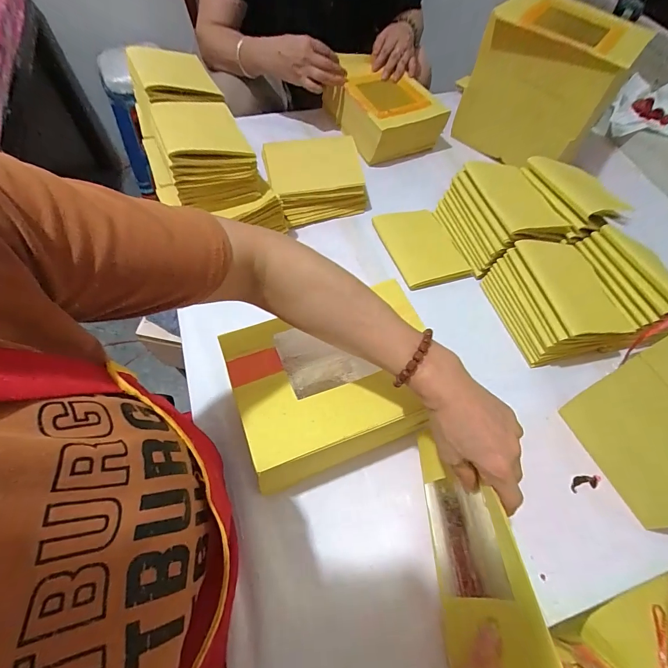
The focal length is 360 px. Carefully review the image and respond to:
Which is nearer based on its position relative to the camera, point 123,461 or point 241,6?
point 123,461

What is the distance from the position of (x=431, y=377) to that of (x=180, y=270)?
20.5 cm

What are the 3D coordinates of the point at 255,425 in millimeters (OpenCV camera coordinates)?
(-78, 90, 356)

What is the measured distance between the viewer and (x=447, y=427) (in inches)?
11.88

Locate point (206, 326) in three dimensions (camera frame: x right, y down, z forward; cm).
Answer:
(-19.3, -1.1, 54.4)

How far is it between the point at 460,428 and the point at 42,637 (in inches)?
10.69

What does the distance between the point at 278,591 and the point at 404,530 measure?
0.506ft

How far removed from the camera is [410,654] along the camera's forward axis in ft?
1.222

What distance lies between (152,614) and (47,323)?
152 millimetres

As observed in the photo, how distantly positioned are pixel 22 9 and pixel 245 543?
6.584 ft

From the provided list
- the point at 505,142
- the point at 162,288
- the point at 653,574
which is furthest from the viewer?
the point at 505,142

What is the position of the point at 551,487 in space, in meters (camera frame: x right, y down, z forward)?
(0.277, 0.196, 0.460)

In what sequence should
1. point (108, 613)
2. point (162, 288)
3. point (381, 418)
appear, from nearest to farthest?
1. point (108, 613)
2. point (162, 288)
3. point (381, 418)

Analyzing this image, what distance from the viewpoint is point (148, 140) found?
63.5cm

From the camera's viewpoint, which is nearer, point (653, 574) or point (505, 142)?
point (653, 574)

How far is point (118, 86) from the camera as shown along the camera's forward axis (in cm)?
144.6

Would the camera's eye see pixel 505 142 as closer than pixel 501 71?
No

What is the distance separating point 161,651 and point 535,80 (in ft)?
2.801

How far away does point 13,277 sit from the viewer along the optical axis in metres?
0.162

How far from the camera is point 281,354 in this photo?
406 millimetres

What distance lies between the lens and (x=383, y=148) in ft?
2.465

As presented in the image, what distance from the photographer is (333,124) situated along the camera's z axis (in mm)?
856

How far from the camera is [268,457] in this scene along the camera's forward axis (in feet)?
1.118
